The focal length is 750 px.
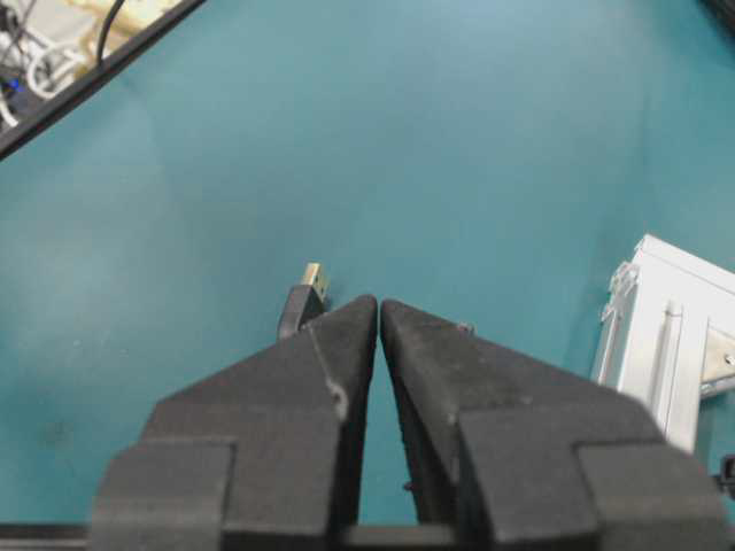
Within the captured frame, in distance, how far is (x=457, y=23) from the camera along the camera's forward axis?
319mm

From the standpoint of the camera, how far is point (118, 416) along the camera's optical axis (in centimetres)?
22.7

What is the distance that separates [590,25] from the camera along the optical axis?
1.057 ft

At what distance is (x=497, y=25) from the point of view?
0.32 m

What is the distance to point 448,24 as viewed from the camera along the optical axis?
1.045 ft

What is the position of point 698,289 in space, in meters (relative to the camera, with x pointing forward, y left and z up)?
(0.212, -0.095, -0.001)

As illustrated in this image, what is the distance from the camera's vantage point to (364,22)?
319 mm

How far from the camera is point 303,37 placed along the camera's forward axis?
12.39 inches

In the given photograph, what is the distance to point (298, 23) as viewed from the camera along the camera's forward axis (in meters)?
0.32

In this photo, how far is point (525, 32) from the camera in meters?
0.32
